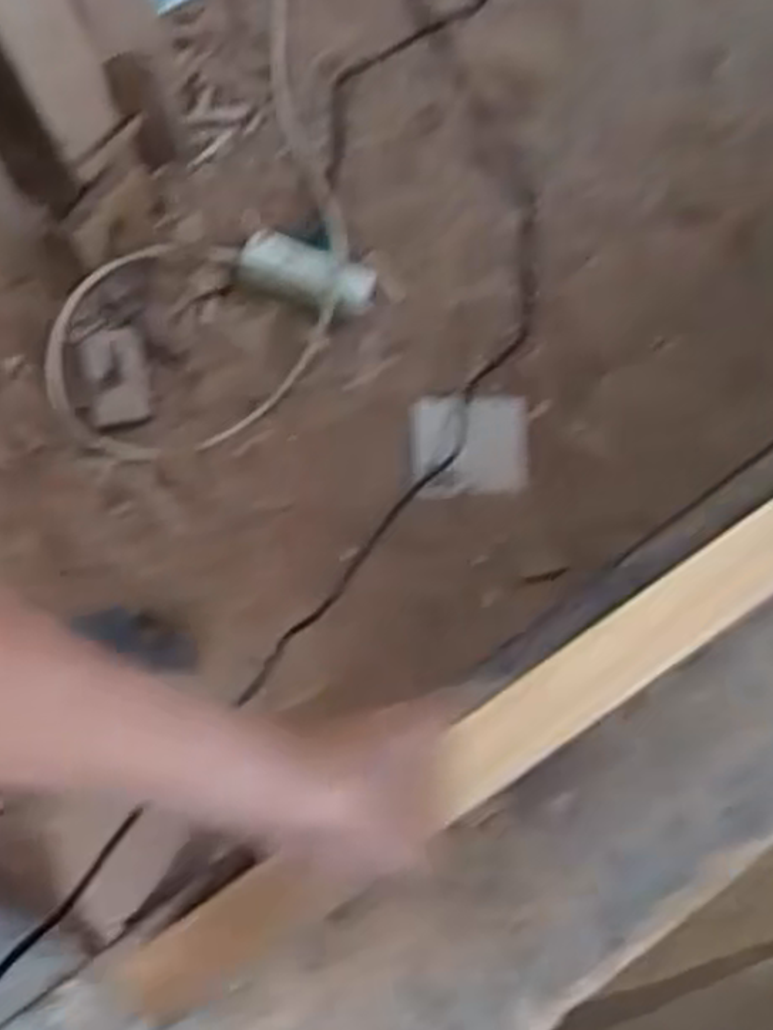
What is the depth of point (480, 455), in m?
1.34
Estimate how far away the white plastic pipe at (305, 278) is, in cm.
139.4
